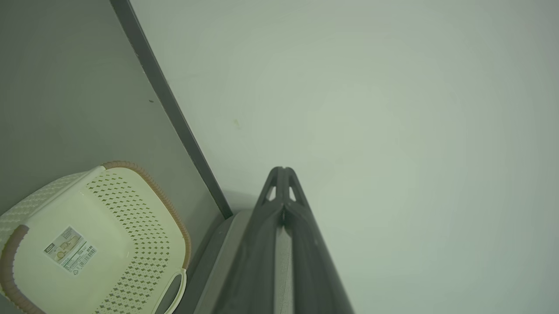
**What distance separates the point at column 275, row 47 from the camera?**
49 centimetres.

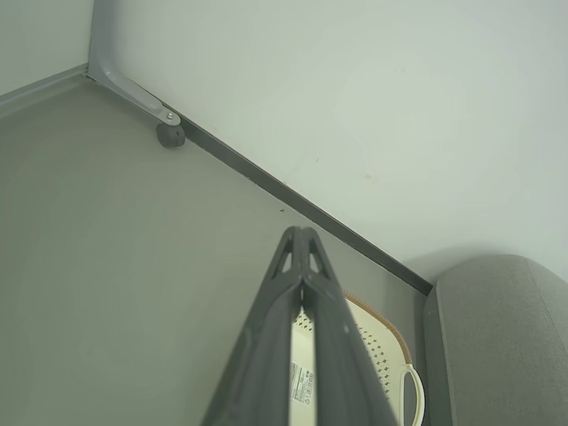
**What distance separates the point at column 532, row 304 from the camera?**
51 centimetres.

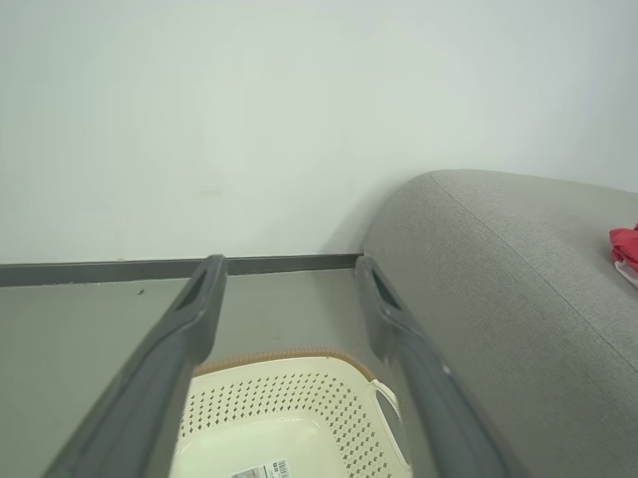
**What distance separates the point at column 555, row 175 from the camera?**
87 centimetres.

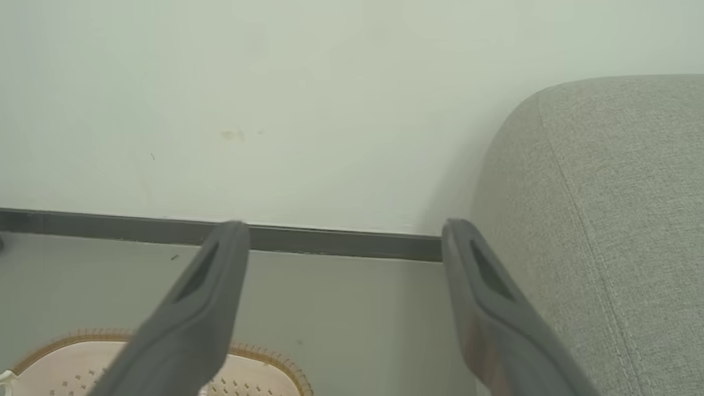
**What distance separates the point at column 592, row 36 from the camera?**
50 centimetres.

